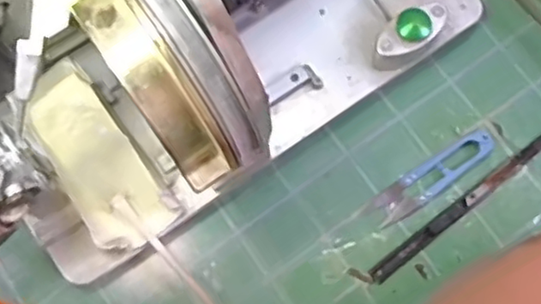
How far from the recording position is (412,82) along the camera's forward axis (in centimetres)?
47.0

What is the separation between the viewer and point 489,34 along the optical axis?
0.472 metres

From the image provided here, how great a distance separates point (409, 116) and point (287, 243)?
128 millimetres

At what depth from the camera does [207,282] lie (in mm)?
430

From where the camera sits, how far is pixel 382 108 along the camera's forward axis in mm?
464

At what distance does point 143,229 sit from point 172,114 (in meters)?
0.162

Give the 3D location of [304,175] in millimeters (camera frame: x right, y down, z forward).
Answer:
(25, 17, 454)

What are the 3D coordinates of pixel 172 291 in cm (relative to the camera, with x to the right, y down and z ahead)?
(-6.5, 9.4, 43.3)

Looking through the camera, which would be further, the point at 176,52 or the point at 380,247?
the point at 380,247

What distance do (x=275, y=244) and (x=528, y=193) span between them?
0.182m

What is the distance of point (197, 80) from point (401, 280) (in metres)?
0.232

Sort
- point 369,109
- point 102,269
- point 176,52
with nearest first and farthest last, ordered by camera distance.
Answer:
point 176,52 → point 102,269 → point 369,109

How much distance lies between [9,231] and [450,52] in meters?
0.325

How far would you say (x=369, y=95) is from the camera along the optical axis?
1.536 feet

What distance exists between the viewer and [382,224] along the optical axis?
1.439ft

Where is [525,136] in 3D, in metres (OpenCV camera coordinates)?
(0.186, -0.011, 0.450)

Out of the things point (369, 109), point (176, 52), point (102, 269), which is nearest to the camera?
point (176, 52)

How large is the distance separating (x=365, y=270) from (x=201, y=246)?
0.113 metres

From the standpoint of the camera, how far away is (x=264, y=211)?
1.471 feet

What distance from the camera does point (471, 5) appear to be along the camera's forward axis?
0.460 m

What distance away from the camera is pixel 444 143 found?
453mm

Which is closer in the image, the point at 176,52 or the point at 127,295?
the point at 176,52
